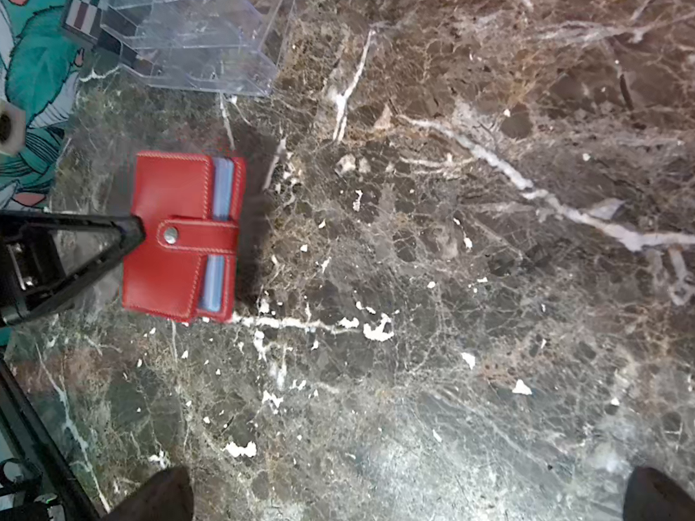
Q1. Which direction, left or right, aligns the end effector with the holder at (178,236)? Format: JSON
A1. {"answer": "left"}

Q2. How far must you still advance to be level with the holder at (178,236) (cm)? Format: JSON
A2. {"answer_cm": 19.6}

